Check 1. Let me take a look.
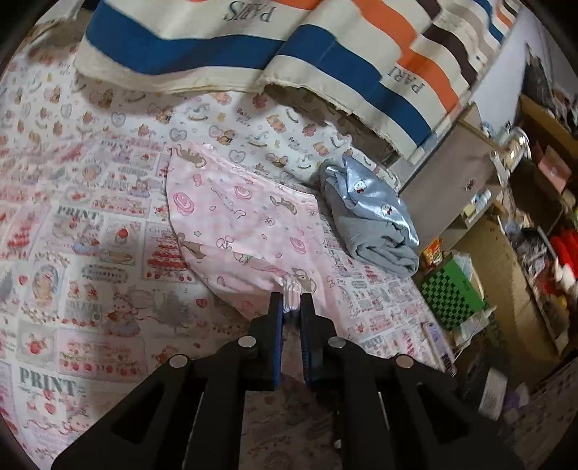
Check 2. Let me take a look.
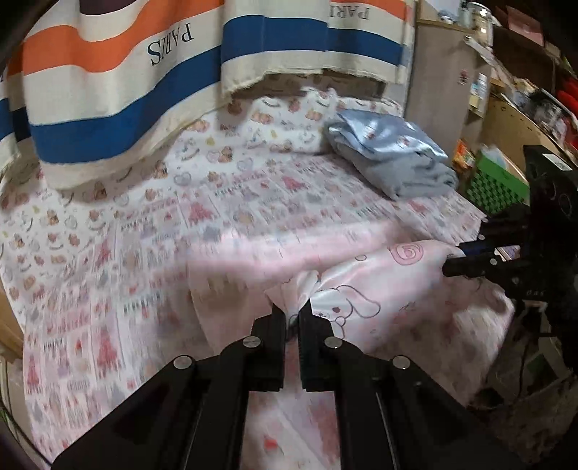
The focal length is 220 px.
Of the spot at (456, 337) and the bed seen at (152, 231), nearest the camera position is the spot at (456, 337).
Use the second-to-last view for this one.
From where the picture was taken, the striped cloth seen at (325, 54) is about 25.6 centimetres away.
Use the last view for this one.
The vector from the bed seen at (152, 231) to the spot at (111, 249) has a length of 7.5 centimetres.
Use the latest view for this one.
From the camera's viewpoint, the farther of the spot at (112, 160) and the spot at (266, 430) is the spot at (112, 160).
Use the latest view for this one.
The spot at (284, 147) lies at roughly 44.6 centimetres from the camera.
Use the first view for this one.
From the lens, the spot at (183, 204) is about 22.4 centimetres away.
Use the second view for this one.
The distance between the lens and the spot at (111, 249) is 25.5 centimetres.
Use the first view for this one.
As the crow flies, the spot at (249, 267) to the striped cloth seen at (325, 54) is 33.8 centimetres.
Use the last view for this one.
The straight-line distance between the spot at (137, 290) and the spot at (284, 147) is 38.5 centimetres.
